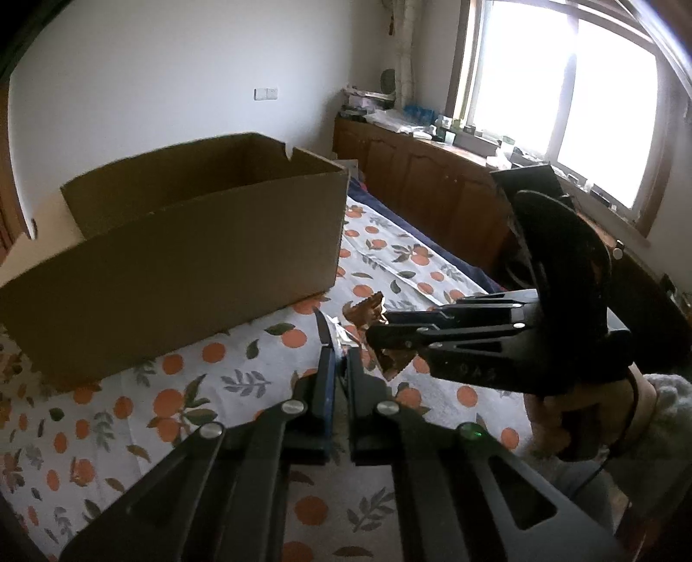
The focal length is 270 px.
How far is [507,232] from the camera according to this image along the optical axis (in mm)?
1116

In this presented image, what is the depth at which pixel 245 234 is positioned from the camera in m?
0.170

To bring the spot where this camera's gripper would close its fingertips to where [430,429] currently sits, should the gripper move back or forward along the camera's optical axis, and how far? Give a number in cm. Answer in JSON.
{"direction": "back", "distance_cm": 6.1}

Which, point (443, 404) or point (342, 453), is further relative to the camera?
point (443, 404)

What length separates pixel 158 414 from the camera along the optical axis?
146 millimetres

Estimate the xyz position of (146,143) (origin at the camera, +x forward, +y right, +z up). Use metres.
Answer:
(1.184, -1.275, 0.933)

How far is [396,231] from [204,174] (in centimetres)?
29.4

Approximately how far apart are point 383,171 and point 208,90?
4.399 ft

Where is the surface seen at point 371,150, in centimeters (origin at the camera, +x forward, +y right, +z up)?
(168.0, 20.1, 95.8)

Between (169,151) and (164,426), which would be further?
(169,151)

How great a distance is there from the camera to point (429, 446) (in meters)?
0.061

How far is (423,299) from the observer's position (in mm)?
280

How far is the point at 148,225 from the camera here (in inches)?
4.72

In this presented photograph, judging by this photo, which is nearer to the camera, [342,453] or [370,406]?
[370,406]

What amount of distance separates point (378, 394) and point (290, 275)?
0.152m

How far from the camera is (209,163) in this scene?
1.016 feet

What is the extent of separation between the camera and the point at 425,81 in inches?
57.31

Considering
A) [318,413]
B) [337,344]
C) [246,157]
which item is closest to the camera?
[318,413]

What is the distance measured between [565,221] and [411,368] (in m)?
0.166

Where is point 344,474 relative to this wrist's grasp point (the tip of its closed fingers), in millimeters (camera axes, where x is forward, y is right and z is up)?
(11, 2, -87)

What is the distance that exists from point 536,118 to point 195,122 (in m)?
2.209

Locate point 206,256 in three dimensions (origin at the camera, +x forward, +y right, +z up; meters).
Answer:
(0.160, -0.091, 0.020)

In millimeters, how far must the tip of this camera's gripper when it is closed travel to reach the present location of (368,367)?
86

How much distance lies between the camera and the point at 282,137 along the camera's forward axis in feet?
5.746

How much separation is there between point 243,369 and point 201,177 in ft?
0.915

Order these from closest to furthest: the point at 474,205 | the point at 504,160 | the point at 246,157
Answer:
1. the point at 246,157
2. the point at 504,160
3. the point at 474,205

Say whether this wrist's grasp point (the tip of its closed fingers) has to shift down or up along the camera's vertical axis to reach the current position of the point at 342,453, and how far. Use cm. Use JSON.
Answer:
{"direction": "down", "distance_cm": 7.6}
